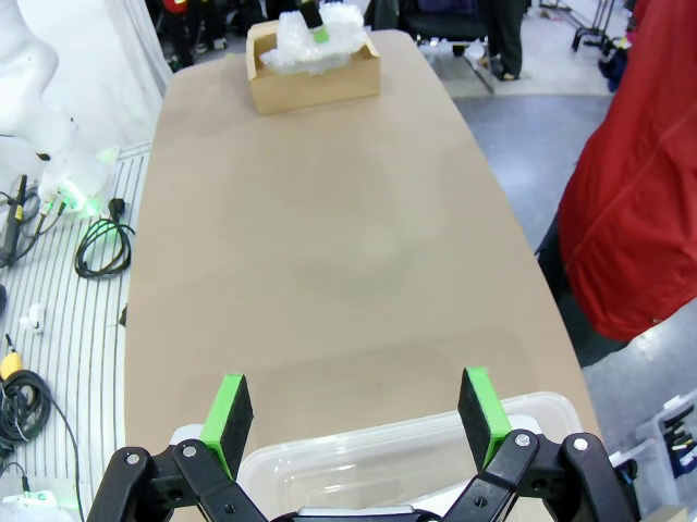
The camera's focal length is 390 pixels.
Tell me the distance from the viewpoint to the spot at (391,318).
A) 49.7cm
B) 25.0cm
A) 49.7cm
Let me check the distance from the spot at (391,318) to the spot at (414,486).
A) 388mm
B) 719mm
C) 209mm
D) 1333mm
C) 209mm
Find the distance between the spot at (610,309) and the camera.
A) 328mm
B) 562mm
B) 562mm
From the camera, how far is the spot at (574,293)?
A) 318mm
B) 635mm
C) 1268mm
B) 635mm
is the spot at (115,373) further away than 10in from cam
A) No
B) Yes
B) Yes
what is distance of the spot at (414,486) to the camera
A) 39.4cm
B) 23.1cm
A) 39.4cm
